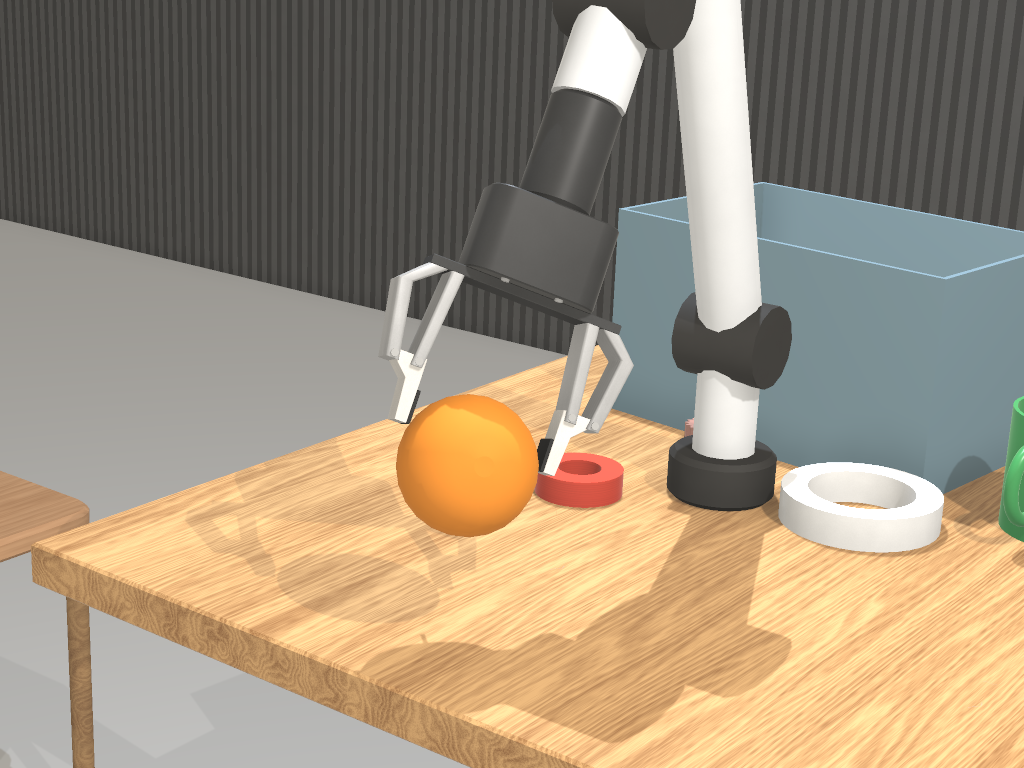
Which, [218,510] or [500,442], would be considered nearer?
[500,442]

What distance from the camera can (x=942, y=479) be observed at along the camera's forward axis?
1300 millimetres

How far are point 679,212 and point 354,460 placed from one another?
364 millimetres

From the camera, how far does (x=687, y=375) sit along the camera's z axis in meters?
1.41

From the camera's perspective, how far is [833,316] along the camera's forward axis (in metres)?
1.30

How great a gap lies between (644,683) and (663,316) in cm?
48.1

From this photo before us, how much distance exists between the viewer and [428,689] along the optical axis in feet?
3.20

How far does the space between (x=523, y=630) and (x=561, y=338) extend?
3560 millimetres

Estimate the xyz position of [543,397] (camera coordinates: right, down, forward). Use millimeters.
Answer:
(27, 12, 1496)

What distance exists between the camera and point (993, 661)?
103.8 cm

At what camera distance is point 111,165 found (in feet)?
18.09

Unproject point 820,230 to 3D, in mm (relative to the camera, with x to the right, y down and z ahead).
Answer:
(269, -134, 1530)

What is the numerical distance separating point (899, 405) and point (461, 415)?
0.43 metres

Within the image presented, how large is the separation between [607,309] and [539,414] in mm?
3057

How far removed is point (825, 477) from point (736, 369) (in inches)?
4.50

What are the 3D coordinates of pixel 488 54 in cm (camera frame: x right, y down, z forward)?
(-6.1, -85.4, 454.3)

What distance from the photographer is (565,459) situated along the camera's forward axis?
1.29 metres

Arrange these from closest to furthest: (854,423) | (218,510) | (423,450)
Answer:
1. (423,450)
2. (218,510)
3. (854,423)

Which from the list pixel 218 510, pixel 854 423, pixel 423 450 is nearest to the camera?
pixel 423 450

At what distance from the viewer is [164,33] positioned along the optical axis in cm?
524.3

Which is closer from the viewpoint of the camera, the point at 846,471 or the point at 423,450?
the point at 423,450

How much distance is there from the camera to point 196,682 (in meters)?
2.76
